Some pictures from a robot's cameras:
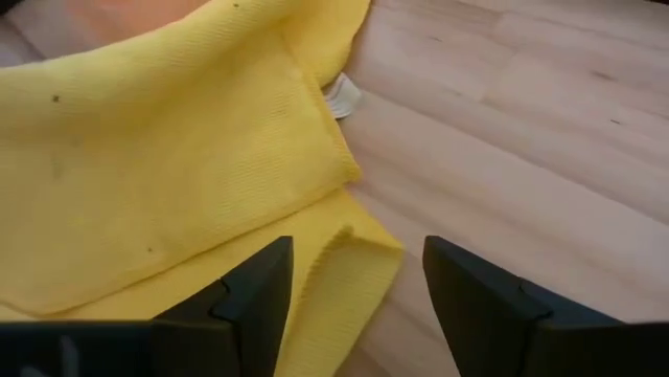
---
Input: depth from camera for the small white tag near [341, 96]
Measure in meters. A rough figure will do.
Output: roughly 0.21 m
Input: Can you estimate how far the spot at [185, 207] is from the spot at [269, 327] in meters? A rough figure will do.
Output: roughly 0.11 m
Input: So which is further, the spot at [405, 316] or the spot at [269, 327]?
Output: the spot at [405, 316]
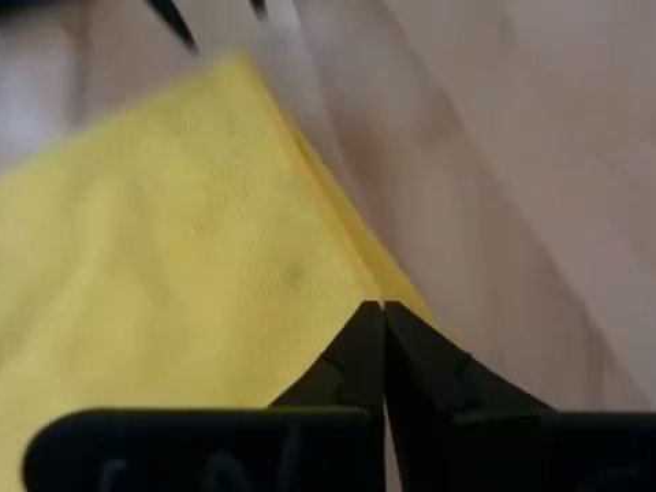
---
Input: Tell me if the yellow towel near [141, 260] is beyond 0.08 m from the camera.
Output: yes
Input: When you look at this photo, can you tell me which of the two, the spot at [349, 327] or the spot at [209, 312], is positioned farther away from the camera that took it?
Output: the spot at [209, 312]
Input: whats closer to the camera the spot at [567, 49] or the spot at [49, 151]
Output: the spot at [567, 49]
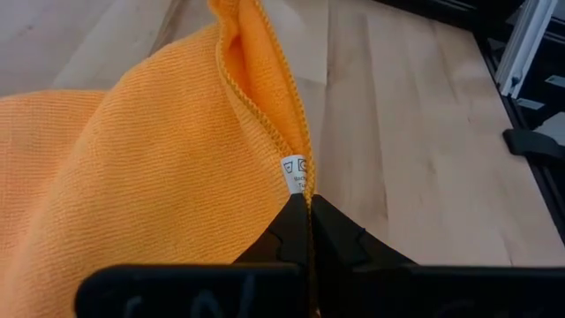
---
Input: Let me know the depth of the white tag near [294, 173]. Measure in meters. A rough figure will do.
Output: roughly 0.11 m
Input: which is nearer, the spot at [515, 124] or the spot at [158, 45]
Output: the spot at [158, 45]
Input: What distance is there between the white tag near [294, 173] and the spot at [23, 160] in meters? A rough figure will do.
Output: roughly 0.14 m
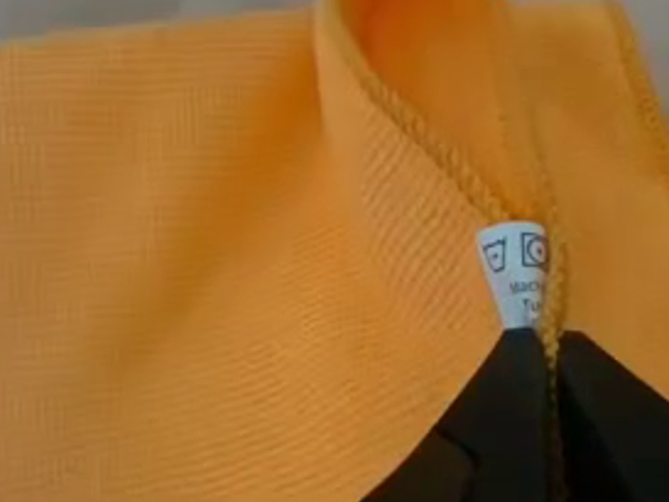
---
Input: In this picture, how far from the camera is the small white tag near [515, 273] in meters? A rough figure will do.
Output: roughly 0.11 m
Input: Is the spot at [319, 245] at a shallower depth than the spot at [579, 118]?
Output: yes
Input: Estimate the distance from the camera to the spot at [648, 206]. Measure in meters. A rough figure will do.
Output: roughly 0.18 m
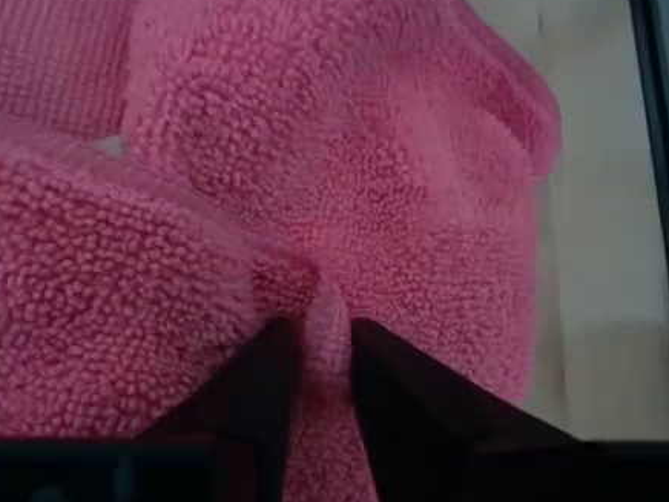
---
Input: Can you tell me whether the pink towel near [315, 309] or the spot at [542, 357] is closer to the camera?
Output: the pink towel near [315, 309]
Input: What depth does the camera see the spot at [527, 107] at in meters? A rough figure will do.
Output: roughly 0.16 m
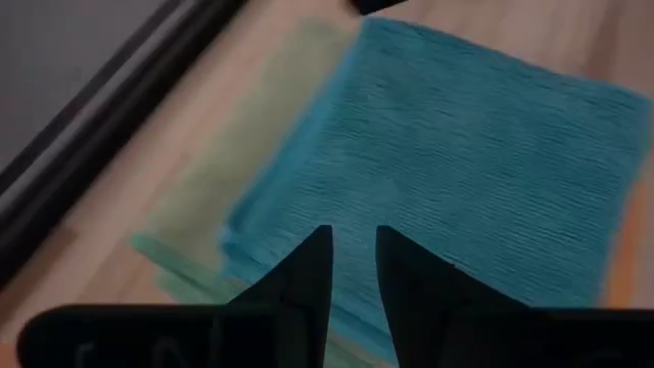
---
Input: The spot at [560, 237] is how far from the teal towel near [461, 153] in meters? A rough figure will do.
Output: roughly 0.05 m
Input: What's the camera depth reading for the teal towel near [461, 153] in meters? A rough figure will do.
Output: roughly 0.15 m
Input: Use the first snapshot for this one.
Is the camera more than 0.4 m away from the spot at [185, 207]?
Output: no
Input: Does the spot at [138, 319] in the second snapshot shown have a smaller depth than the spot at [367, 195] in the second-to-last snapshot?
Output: no
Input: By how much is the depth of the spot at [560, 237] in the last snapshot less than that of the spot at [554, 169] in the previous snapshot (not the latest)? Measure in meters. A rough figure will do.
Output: 0.06 m
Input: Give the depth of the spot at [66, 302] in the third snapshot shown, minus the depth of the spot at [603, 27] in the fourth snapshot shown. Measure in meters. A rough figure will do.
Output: -0.08 m
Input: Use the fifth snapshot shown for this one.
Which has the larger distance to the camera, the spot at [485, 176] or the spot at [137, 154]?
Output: the spot at [485, 176]
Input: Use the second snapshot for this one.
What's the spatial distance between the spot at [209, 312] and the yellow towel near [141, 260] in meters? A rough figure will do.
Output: roughly 0.04 m
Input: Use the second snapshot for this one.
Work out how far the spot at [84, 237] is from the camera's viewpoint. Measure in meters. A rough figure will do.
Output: roughly 0.20 m
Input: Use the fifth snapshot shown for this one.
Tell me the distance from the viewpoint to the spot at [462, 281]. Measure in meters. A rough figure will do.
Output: roughly 0.13 m
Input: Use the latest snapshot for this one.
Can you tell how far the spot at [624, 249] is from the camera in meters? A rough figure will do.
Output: roughly 0.18 m
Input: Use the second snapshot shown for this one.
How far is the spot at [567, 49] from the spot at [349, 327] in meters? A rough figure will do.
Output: roughly 0.18 m
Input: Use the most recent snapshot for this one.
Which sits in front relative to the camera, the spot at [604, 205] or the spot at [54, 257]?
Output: the spot at [604, 205]
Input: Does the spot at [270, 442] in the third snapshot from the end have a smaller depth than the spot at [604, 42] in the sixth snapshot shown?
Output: yes
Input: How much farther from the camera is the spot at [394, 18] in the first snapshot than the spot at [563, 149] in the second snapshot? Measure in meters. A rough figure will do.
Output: 0.06 m
